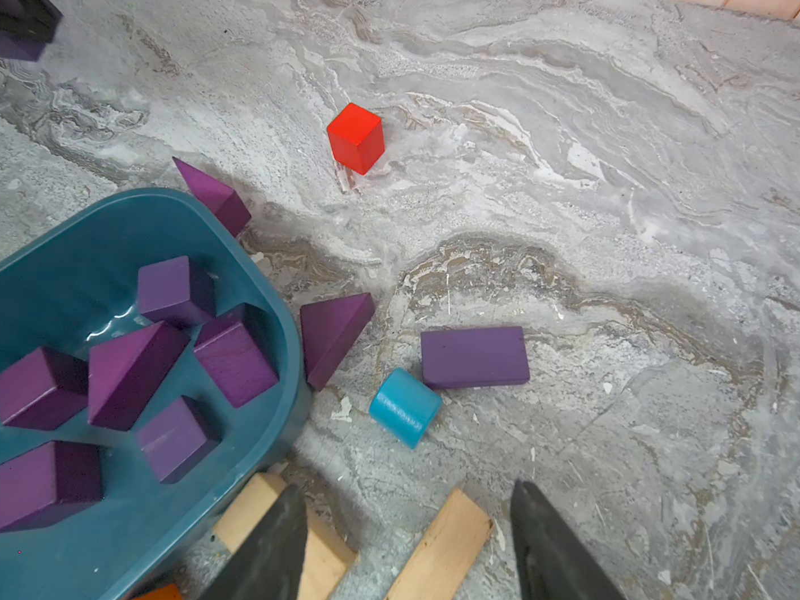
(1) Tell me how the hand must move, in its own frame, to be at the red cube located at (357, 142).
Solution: Left by 0.042 metres, up by 0.054 metres, forward by 0.222 metres.
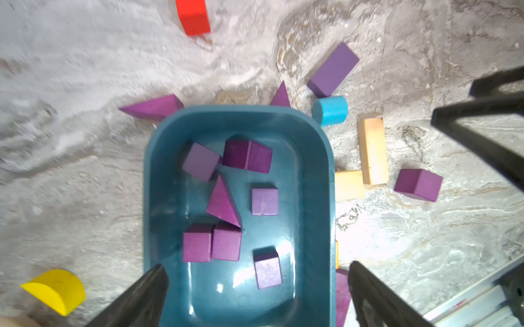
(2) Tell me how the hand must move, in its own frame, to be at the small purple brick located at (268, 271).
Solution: Right by 0.012 metres, down by 0.104 metres, forward by 0.072 metres.
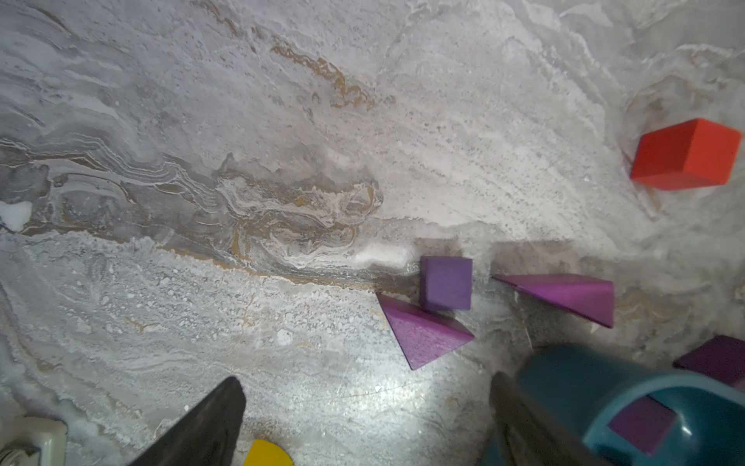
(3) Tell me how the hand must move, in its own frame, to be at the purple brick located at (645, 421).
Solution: Right by 0.170 metres, down by 0.076 metres, forward by 0.032 metres.
